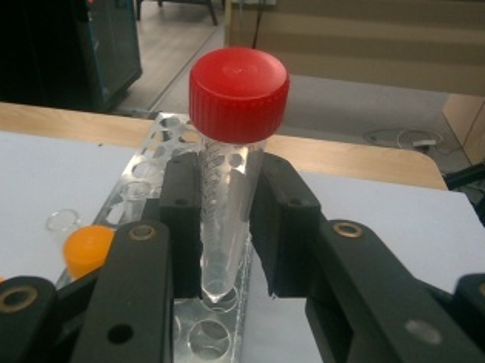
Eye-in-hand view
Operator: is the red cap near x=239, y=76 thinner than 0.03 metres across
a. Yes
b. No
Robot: a
